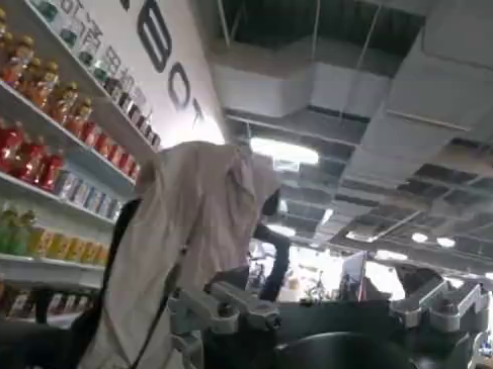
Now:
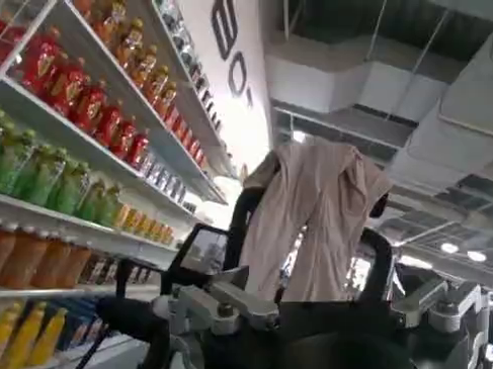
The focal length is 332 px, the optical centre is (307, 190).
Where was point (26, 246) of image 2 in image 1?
out of view
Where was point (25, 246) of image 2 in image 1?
out of view
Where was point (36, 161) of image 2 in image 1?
out of view
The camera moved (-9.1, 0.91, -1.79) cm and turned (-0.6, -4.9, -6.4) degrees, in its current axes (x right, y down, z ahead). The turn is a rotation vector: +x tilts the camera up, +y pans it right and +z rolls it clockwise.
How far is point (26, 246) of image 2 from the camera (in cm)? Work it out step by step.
In image 1: out of view, so can't triangulate
Depth ≈ 98.4 cm
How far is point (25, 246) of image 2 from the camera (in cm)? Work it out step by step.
In image 1: out of view, so can't triangulate
Depth ≈ 98.4 cm
